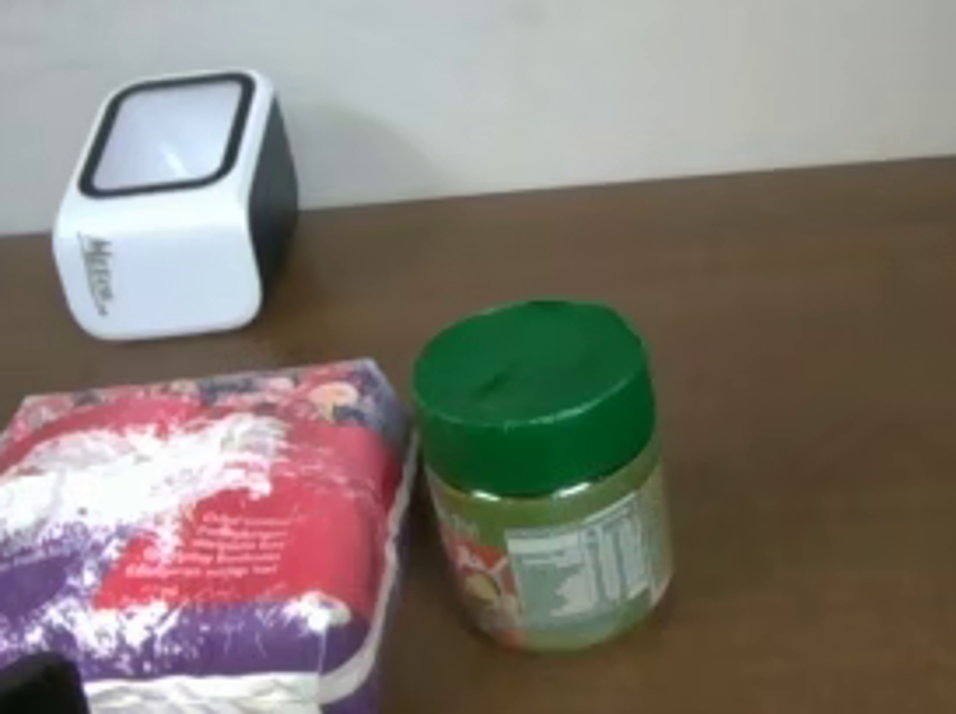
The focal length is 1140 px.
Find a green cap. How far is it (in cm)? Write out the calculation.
Position in the image: (534, 390)
Edges: (422, 423), (645, 374)
Size in pixels = √((645 − 422)² + (423 − 374)²) = 228 px
Actual size ≈ 6.0 cm
Distance from the camera = focal length × actual size / size in pixels = 1140 × 6.0 / 228 = 30.0 cm
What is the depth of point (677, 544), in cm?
37.0
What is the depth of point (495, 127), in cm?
62.1
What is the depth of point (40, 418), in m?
0.364
